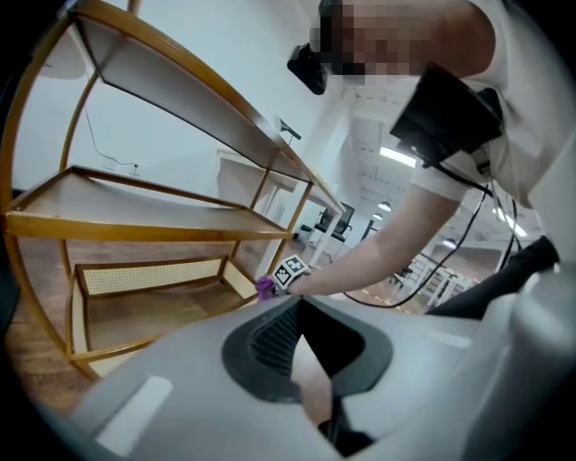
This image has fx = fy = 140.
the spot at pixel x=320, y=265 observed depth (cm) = 172
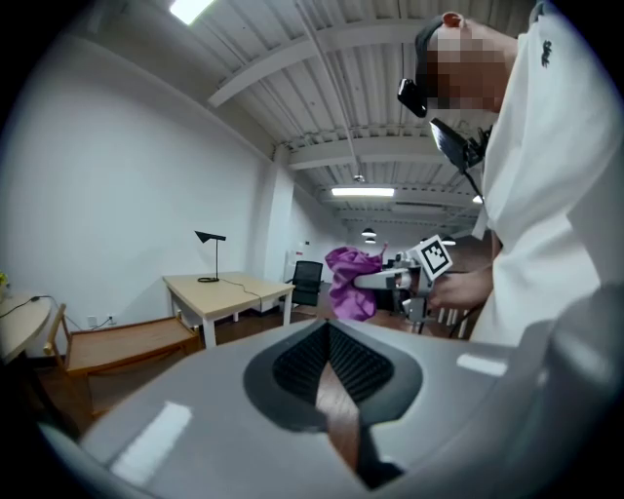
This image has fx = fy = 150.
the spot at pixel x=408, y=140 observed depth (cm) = 162
